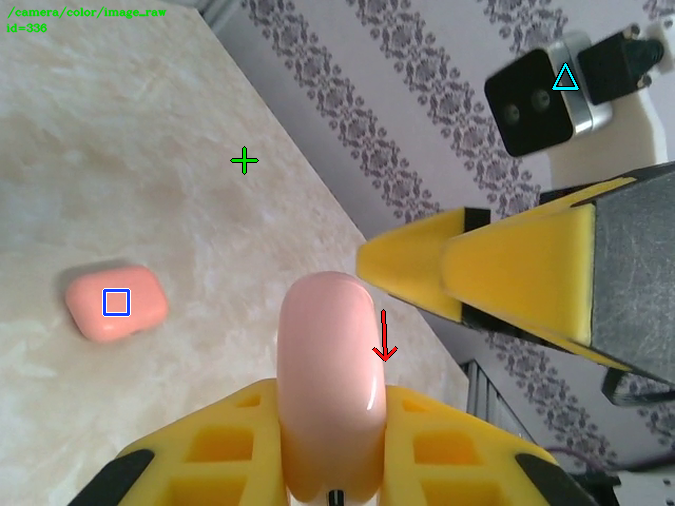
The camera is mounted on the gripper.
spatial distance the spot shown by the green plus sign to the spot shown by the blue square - 28.0 cm
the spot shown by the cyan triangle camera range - 16.2 cm
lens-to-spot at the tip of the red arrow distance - 49.6 cm
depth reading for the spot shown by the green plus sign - 49.2 cm
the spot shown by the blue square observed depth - 25.4 cm
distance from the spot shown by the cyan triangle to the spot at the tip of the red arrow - 38.8 cm
